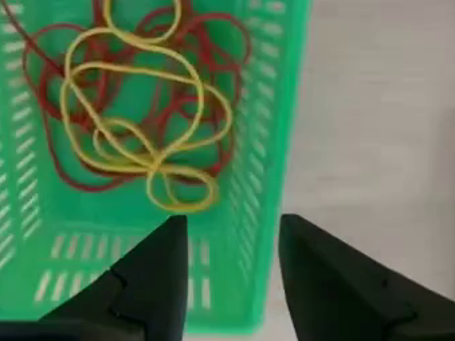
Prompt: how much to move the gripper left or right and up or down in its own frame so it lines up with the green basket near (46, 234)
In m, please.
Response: 0.082 to the left; 0.052 down

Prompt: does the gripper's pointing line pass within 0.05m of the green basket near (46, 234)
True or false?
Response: False

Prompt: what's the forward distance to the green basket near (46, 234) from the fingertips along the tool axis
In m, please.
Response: 0.088

